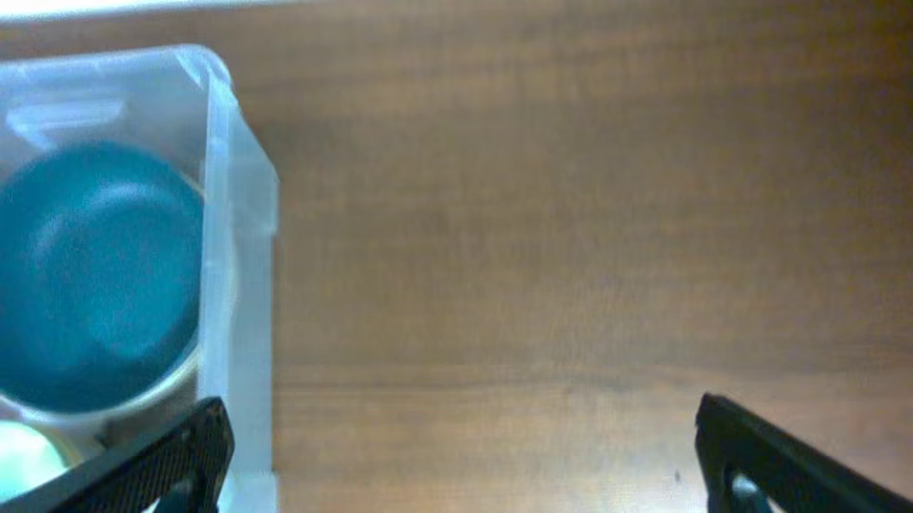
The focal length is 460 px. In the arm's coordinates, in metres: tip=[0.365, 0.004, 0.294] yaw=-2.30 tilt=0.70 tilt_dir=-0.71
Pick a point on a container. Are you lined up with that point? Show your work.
Container: pixel (144, 99)
Going straight down, the gripper lands at: (460, 394)
Gap right in the picture ≈ -0.230 m
Gap up in the picture ≈ 0.208 m
Picture right, in the arm's axes = (cos(yaw), sin(yaw)) = (cos(-2.30), sin(-2.30)) = (-0.666, -0.746)
Picture up, in the arm's axes = (-sin(yaw), cos(yaw)) = (0.746, -0.666)
Move = gap right · picture right + gap up · picture up = -0.230 · (-0.666, -0.746) + 0.208 · (0.746, -0.666) = (0.308, 0.033) m
Target = tip + move = (0.365, 0.004) + (0.308, 0.033) = (0.673, 0.037) m
Distance to move = √(0.308² + 0.033²) = 0.310 m
Lined up (within 0.02 m)? 0.310 ≥ 0.02, so no
